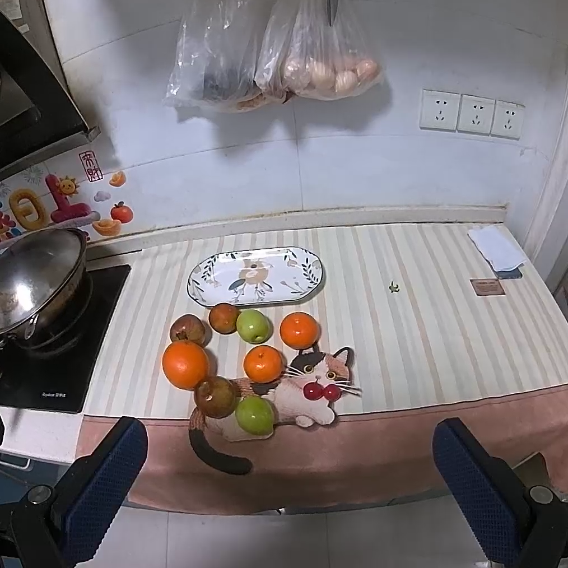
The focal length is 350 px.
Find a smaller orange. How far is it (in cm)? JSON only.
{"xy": [264, 364], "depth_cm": 54.3}
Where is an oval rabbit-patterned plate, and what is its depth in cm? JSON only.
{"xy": [280, 275], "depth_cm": 71.5}
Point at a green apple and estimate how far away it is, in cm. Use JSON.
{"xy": [255, 414], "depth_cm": 48.8}
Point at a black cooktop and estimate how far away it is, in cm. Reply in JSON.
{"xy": [43, 379], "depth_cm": 59.9}
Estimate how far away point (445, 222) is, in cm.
80.2
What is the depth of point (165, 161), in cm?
67.3
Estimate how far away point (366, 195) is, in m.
0.77
